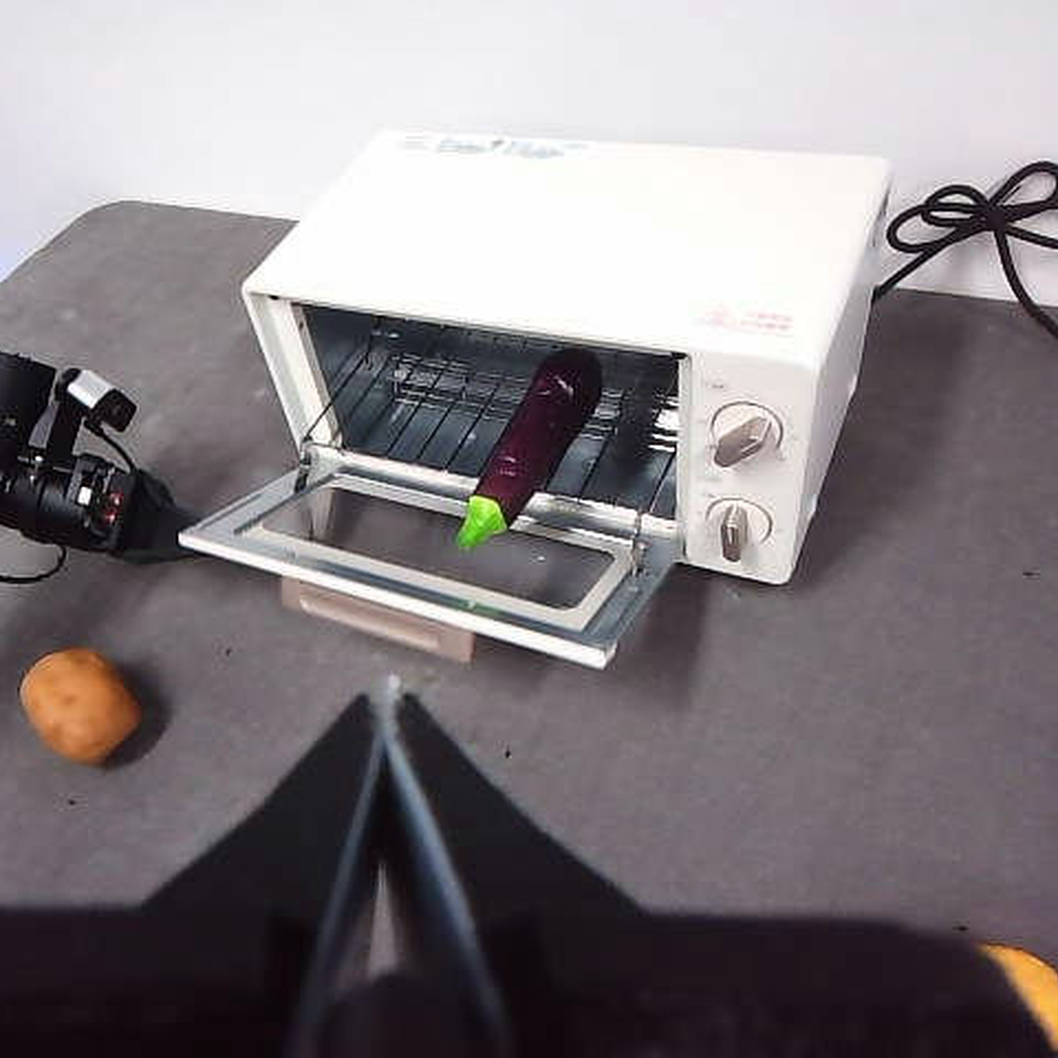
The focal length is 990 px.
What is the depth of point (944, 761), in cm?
55.8
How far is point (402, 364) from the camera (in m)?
0.835
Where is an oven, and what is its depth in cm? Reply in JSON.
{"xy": [635, 243], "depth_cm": 59.7}
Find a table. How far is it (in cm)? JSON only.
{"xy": [858, 706], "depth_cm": 58.9}
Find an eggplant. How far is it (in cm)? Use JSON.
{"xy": [536, 437], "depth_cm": 62.4}
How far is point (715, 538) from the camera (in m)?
0.618
